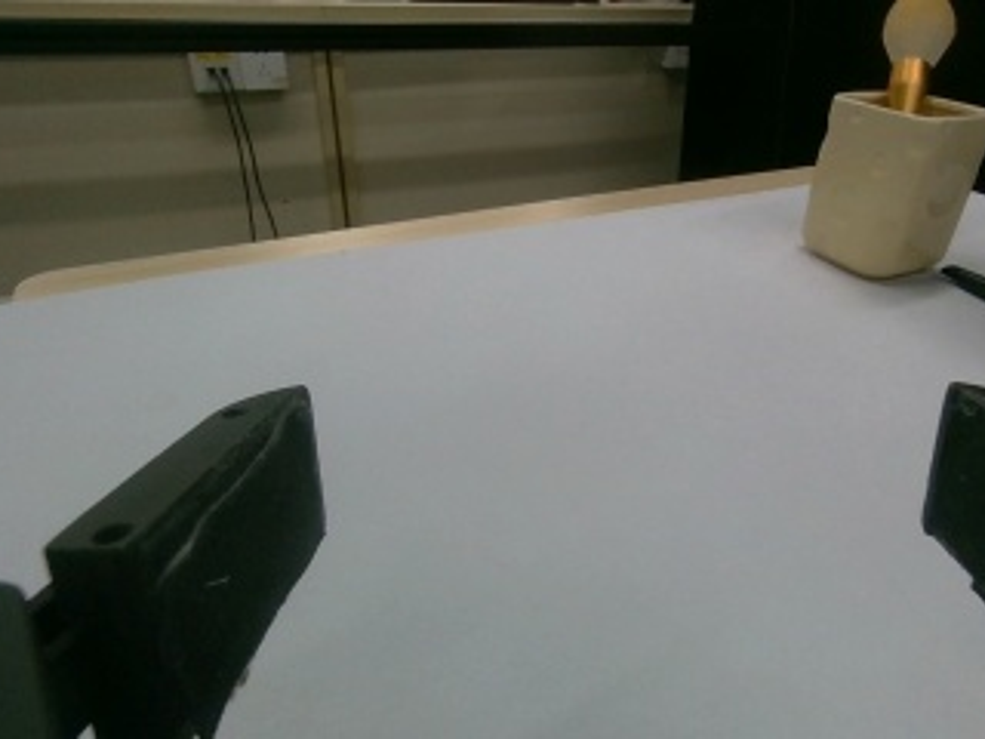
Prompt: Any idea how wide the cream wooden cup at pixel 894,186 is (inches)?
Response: Around 4 inches across.

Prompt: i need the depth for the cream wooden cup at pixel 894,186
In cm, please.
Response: It's roughly 42 centimeters from the lens.

